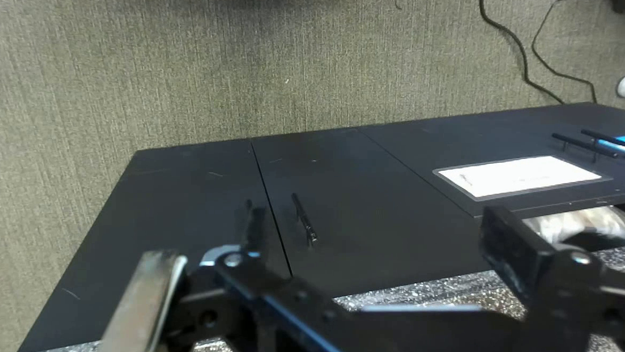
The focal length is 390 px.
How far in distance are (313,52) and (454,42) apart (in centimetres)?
45.1

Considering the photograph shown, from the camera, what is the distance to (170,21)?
1024 millimetres

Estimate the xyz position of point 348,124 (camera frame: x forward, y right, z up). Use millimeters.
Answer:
(1236, 113, 162)

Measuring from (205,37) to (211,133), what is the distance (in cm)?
26.6

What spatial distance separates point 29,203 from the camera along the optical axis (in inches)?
43.71

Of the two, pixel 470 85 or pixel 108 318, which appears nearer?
pixel 108 318

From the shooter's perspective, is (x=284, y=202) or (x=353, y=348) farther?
(x=284, y=202)

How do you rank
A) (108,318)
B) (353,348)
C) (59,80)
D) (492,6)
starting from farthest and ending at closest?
(492,6) → (59,80) → (108,318) → (353,348)

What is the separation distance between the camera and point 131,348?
0.264ft

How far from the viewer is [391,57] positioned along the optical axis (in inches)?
46.97

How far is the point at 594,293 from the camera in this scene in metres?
0.098

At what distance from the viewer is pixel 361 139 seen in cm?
108.7

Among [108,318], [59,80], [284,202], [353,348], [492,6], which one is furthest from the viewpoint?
[492,6]

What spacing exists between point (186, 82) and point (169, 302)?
3.542ft

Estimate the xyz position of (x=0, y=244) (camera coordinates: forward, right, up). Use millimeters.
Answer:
(1132, -915, -200)

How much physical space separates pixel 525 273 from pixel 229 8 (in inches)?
42.22

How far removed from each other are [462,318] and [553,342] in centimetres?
2.1

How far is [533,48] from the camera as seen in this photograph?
4.233ft

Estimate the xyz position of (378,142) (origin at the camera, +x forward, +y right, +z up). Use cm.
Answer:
(104.9, 17.6, 8.9)

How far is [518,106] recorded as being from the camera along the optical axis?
1.349 metres

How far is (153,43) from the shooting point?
1.034m

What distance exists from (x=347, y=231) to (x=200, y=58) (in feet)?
2.324

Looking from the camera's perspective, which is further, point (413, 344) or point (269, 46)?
point (269, 46)
